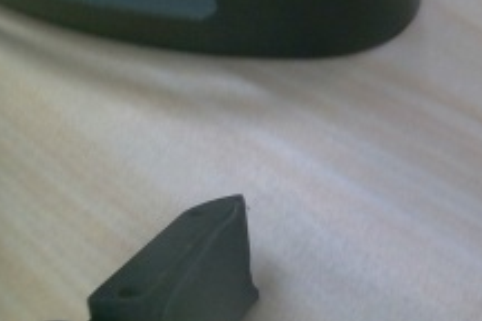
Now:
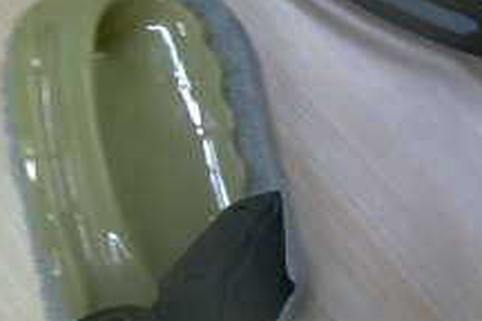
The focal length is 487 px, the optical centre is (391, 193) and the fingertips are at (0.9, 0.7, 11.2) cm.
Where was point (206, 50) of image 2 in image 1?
out of view
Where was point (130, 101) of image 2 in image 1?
out of view
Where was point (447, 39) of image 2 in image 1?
[197, 37]
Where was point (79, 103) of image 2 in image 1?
out of view
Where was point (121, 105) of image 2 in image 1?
out of view
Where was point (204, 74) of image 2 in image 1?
out of view
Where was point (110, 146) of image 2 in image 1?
out of view
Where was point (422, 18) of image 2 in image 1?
[151, 12]
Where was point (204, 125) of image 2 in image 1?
out of view
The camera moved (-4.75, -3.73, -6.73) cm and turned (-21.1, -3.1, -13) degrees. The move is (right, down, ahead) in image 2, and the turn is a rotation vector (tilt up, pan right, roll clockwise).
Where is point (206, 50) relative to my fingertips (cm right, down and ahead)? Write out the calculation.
Same point in image 1: out of view, so can't triangulate
Depth by eye ≈ 14.8 cm
Right of the camera = (x - centre x) * depth / focal length = (206 - 391) * 14.8 / 487 = -5.6 cm
Down from the camera = (y - centre y) * depth / focal length = (50 - 193) * 14.8 / 487 = -4.3 cm
From the fingertips = (right, down, depth) - fingertips = (-5.6, -4.3, 14.8) - (0.9, 0.7, 11.2) = (-6.5, -5.0, 3.6) cm
Would the fingertips close on that exact spot? no
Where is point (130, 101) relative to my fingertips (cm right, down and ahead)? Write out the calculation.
Same point in image 1: out of view, so can't triangulate
Depth by eye ≈ 13.8 cm
Right of the camera = (x - centre x) * depth / focal length = (130 - 391) * 13.8 / 487 = -7.4 cm
Down from the camera = (y - centre y) * depth / focal length = (101 - 193) * 13.8 / 487 = -2.6 cm
From the fingertips = (right, down, depth) - fingertips = (-7.4, -2.6, 13.8) - (0.9, 0.7, 11.2) = (-8.3, -3.3, 2.6) cm
Would the fingertips close on that exact spot? no
